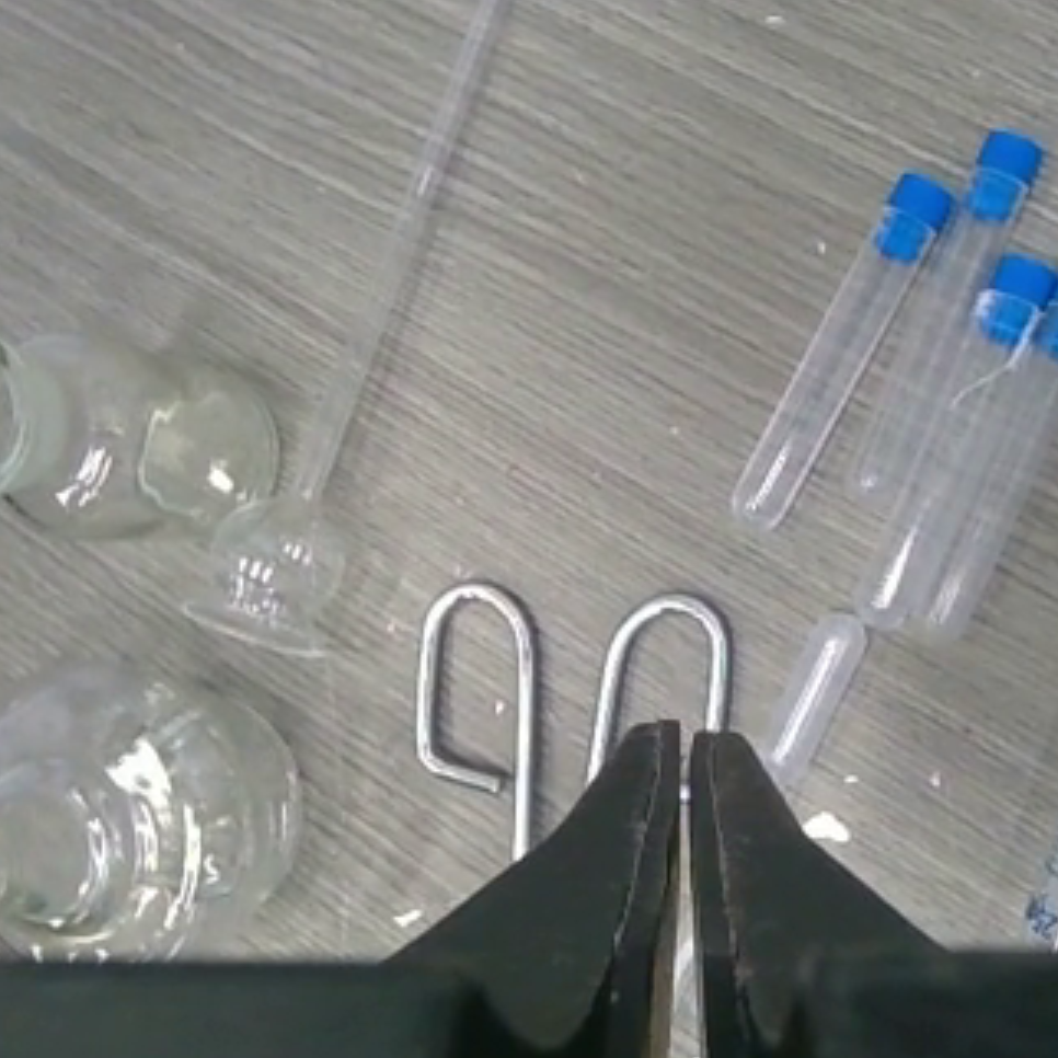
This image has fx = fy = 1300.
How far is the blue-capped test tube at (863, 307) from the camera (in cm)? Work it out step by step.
Real size: about 8.4 cm
Edge pixels: (746, 523), (932, 183)
Size in pixels = sqrt((932 - 746)^2 + (523 - 183)^2) = 388 px
Distance = focal length * real size / size in pixels = 1300 * 8.4 / 388 = 28.1 cm
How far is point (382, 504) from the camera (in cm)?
32.0
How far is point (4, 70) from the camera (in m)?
0.348
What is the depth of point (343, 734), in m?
0.323
